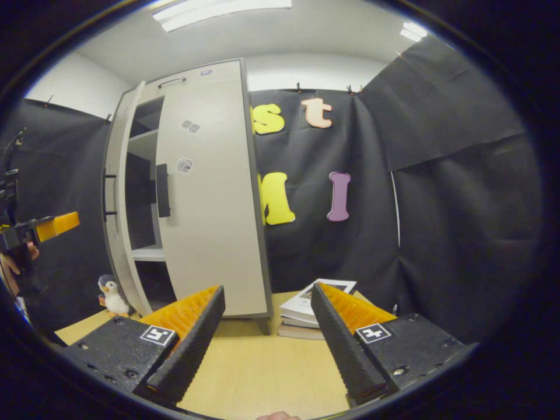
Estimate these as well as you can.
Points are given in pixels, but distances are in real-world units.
### The point at (x=259, y=96) and the point at (x=374, y=90): distance?
roughly 76.4 cm

### Estimate the distance between the camera and the point at (x=227, y=291).
45.0 cm or so.

### Need depth of the point at (x=223, y=255) from the camera.
The point at (x=223, y=255) sits about 45.1 cm away.

### Camera-to-point at (x=219, y=251) range?
Somewhere near 44.9 cm.

### Estimate the true distance between the point at (x=219, y=251) and the point at (x=221, y=228).
Looks like 6.6 cm.

### How far does the camera sit from the point at (x=259, y=96)?
102.0 cm from the camera.

### Distance of the point at (x=227, y=291) relative to the point at (x=223, y=255)?
About 12.0 cm apart.

